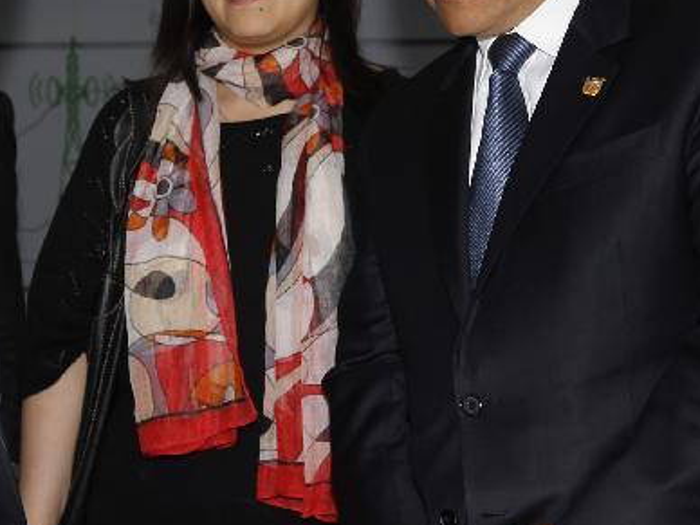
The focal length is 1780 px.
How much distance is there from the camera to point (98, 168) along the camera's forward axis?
11.0 feet

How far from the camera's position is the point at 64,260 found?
3.31 meters

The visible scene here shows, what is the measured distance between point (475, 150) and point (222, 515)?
923 mm

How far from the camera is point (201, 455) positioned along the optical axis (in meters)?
3.19

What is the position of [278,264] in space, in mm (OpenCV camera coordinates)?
(-128, 3, 3197)

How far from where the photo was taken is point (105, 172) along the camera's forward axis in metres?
3.34

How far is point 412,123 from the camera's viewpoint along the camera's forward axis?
272 cm

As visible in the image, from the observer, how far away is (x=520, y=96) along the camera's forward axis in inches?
98.8

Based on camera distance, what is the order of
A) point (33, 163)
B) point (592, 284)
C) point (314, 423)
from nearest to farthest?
1. point (592, 284)
2. point (314, 423)
3. point (33, 163)

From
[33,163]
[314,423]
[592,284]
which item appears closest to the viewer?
[592,284]

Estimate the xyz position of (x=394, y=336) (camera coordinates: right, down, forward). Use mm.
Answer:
(66, 111, 2690)

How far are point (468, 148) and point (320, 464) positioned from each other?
2.37 feet

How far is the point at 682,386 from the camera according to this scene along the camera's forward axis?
7.55 feet

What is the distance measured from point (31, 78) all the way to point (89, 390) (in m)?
2.60

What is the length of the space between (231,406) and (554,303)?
3.09ft

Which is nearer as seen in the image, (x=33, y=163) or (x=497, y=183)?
(x=497, y=183)

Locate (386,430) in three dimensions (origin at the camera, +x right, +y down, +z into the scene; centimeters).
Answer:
(5, 24, 262)

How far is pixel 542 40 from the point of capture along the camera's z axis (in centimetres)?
252

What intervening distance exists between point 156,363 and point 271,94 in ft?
1.78

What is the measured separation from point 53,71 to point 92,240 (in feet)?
8.05

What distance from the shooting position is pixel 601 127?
2.40m

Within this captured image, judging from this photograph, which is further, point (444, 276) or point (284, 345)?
point (284, 345)

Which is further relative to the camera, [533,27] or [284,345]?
[284,345]
